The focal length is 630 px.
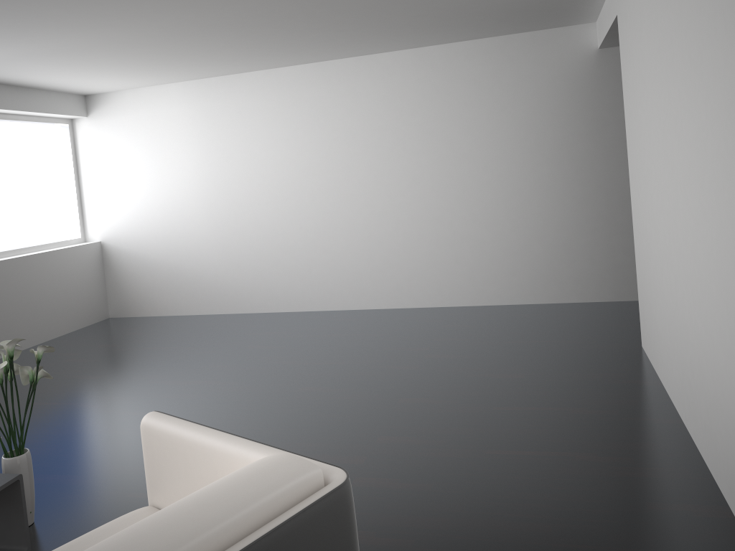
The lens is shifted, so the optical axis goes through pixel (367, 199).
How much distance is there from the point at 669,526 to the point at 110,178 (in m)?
6.32

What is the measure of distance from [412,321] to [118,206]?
11.7 feet

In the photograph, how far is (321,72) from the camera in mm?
6284

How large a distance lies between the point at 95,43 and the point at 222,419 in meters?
2.89

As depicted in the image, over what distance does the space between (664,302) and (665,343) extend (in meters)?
0.24

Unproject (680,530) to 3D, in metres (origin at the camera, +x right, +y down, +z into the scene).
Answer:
(1.10, 1.17, 2.23)

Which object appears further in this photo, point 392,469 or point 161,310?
point 161,310

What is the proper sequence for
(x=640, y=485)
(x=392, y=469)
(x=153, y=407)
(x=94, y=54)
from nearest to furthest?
(x=640, y=485) < (x=392, y=469) < (x=153, y=407) < (x=94, y=54)

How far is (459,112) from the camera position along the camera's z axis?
19.5ft

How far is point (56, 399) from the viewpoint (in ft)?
14.3

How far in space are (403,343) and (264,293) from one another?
6.98 ft

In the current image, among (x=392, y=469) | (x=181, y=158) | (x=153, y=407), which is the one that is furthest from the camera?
(x=181, y=158)

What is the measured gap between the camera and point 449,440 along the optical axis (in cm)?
313

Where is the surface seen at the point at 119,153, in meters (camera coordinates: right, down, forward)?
(-2.73, -0.51, 6.95)

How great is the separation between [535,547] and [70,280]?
5731mm

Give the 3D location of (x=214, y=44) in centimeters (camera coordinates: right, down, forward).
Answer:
(-123, -125, 510)

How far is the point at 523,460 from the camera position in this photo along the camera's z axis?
2855 mm

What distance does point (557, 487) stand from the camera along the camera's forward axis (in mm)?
2594

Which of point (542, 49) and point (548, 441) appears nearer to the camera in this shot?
point (548, 441)

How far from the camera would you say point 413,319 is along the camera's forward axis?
5715 millimetres

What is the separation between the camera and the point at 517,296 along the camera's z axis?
592cm

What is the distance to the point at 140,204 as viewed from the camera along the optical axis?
6921mm

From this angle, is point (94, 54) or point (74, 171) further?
point (74, 171)
